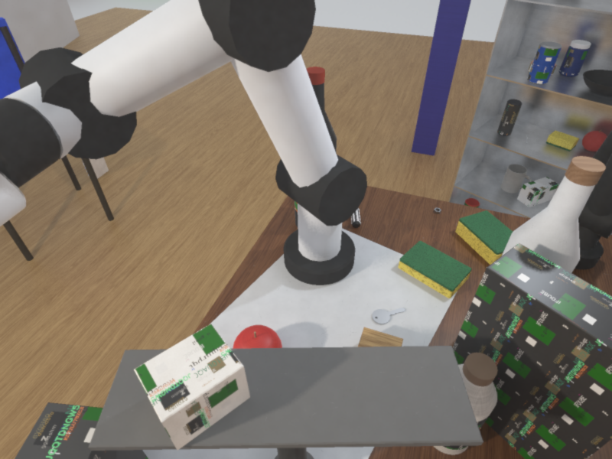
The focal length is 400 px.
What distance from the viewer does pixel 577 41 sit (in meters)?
1.353

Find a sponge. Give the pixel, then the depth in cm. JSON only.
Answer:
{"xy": [484, 235], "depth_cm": 71.7}

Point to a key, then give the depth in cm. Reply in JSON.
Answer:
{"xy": [384, 315], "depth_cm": 62.1}

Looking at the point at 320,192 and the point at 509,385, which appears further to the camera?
the point at 320,192

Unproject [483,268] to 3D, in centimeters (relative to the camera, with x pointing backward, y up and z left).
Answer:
(-70.3, -6.9, -31.6)

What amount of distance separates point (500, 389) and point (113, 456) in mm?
408

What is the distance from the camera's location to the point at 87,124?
0.428 meters

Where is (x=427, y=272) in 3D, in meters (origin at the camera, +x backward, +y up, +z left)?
(-0.661, -0.072, -0.203)

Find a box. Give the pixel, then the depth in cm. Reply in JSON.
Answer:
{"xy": [194, 384], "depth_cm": 27.7}

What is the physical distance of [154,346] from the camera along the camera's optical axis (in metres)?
1.427

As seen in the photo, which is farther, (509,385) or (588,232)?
(588,232)

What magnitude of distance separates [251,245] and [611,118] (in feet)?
4.940

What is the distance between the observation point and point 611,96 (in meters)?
1.259

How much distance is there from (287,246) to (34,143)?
1.330 ft

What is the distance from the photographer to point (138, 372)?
28.5cm

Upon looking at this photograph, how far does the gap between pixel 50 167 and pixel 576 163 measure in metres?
2.661

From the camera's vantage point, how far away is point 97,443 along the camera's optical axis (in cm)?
29.4

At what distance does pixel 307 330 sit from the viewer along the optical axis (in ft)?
1.988

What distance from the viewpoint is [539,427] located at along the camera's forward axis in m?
0.429

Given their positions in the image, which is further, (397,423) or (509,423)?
(509,423)
